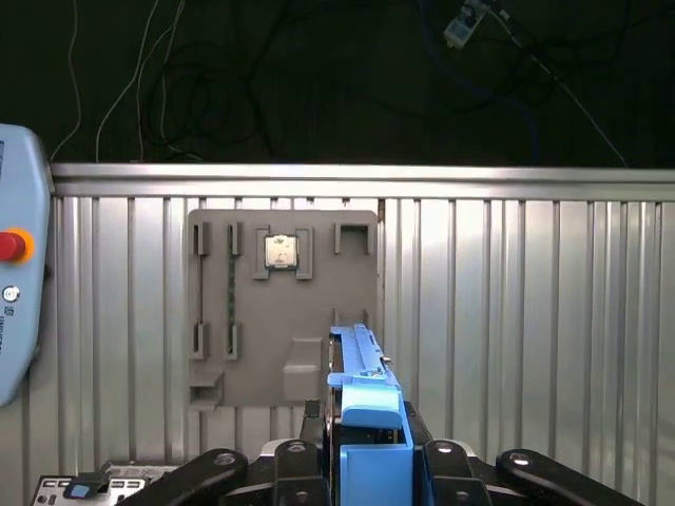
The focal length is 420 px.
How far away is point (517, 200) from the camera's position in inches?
18.34

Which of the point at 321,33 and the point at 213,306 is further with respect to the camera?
the point at 321,33

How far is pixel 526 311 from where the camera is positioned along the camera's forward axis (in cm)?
46.8

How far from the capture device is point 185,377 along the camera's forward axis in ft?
1.517

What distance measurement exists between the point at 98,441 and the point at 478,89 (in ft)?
4.274

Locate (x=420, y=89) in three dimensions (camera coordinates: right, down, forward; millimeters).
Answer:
(254, -521, 1276)

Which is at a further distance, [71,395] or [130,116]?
[130,116]

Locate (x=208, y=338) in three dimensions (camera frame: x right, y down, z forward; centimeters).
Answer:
(-13.9, 8.6, 44.7)

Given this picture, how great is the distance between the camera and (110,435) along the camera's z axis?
463mm

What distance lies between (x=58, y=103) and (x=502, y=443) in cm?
149.1

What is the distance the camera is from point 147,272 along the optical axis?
45.8cm

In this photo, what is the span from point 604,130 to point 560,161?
17.4 cm

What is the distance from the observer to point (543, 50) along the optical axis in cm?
128.1

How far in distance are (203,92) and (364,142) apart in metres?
0.516

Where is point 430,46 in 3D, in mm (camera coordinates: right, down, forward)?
(286, -649, 1270)

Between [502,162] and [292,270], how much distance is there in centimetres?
106.1

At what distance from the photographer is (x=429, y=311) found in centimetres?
46.7

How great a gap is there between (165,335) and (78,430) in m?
0.146

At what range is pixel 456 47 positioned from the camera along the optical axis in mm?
1272

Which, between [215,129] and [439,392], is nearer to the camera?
[439,392]

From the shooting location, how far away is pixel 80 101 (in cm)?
127.4
